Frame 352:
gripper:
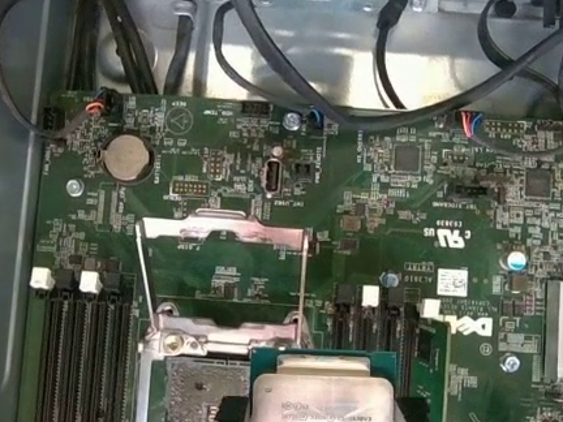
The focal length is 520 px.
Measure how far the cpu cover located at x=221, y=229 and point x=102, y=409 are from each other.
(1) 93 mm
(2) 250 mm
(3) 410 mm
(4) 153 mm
1
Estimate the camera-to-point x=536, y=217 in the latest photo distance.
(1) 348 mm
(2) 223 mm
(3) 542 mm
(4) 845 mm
2
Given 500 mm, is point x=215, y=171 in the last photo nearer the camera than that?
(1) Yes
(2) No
1
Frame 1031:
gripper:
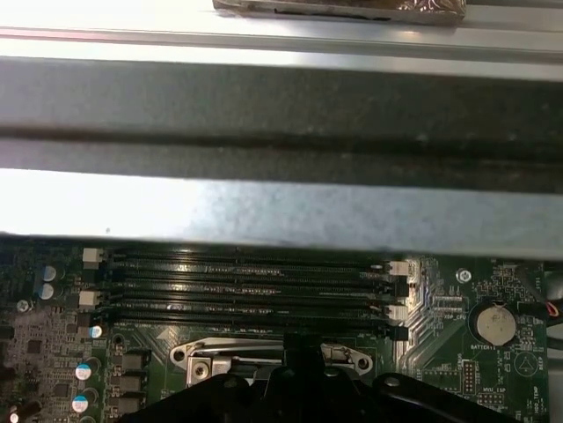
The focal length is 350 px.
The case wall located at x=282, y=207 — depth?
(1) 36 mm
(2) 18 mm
1
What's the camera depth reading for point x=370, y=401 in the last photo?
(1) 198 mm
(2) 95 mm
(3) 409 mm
2
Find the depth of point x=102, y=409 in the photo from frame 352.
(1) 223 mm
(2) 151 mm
1
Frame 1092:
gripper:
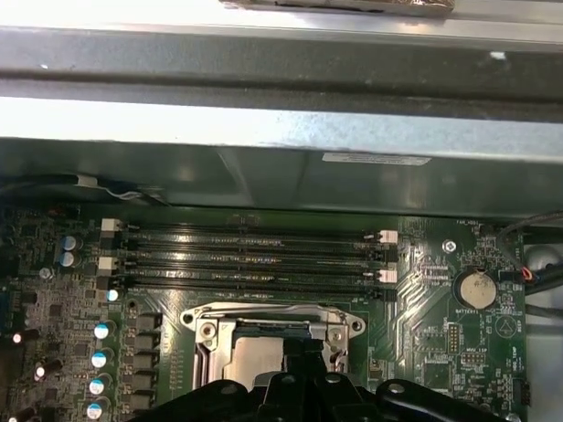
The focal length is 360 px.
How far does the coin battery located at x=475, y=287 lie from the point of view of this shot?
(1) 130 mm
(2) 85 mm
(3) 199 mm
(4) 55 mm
3
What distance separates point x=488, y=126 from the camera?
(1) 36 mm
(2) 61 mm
2
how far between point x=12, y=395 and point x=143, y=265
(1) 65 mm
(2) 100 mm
2
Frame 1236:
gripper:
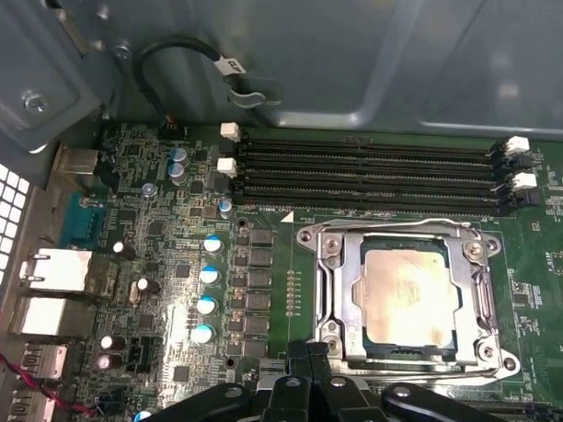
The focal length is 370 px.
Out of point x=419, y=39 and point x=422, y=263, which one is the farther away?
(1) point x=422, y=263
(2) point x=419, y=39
1
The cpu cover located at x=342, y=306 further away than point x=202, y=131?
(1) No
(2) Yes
1
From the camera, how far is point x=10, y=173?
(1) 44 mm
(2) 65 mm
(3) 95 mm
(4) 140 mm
4
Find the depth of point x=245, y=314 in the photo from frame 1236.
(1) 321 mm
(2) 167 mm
2
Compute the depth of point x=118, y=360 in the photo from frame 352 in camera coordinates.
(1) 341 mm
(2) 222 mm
2
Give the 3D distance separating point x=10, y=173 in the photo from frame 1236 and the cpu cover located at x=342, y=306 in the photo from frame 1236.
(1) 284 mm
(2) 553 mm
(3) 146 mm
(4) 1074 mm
3
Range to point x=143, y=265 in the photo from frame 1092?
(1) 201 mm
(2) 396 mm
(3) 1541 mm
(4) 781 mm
1
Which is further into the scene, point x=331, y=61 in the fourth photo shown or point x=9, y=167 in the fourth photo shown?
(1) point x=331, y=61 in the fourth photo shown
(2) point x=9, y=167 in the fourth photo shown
1
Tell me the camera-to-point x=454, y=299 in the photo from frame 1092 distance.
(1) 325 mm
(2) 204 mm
2
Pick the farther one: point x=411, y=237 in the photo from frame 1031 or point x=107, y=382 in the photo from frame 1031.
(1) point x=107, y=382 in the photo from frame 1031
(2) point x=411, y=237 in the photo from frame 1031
1
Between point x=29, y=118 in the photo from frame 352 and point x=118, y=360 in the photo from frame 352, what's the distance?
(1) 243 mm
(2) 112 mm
2
